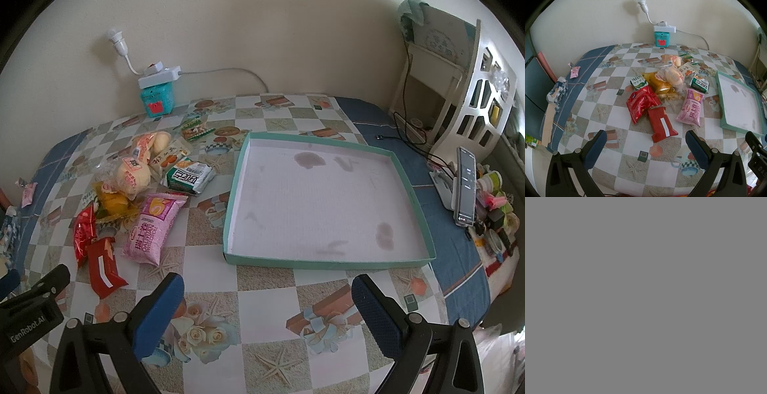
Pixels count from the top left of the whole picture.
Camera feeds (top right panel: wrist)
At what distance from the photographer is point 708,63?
1.130ft

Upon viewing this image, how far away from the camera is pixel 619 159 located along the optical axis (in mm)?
185

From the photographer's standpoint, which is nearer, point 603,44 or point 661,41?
point 661,41

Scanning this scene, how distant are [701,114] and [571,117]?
427mm

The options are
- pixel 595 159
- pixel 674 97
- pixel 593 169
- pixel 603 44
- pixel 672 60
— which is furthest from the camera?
pixel 603 44

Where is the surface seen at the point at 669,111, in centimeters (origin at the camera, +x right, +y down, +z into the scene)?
(6.4, 1.9, 24.2)

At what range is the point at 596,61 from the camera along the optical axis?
428mm

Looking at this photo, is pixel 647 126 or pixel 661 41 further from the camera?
pixel 661 41

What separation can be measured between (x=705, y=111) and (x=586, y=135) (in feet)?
1.16

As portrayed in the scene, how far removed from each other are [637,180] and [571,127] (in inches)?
10.35

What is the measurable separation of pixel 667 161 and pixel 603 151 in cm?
15.6

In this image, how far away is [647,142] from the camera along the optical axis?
0.670ft

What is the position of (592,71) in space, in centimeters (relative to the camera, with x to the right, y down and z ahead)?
(-25.8, -15.7, 37.8)

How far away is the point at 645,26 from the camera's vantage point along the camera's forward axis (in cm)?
39.8

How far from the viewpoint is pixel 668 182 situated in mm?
146

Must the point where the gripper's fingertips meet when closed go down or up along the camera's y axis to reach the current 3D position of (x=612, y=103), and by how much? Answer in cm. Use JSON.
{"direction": "up", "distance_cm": 3.7}

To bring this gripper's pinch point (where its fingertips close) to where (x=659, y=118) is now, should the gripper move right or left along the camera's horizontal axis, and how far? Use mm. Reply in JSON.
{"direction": "right", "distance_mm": 31}

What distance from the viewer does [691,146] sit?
0.282ft

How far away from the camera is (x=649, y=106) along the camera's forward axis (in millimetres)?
219

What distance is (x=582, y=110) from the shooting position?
10.53 inches

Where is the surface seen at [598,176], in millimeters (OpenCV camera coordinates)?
(-119, 181, 158)

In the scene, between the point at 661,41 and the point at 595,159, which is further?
the point at 661,41

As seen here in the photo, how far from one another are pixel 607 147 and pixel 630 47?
0.51m

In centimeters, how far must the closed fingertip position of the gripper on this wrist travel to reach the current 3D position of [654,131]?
7.1

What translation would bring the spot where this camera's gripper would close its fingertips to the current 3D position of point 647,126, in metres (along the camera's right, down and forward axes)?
(0.005, 0.020, 0.096)

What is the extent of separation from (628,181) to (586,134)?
0.17m

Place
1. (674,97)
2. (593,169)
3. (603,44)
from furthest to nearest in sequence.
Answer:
1. (603,44)
2. (674,97)
3. (593,169)
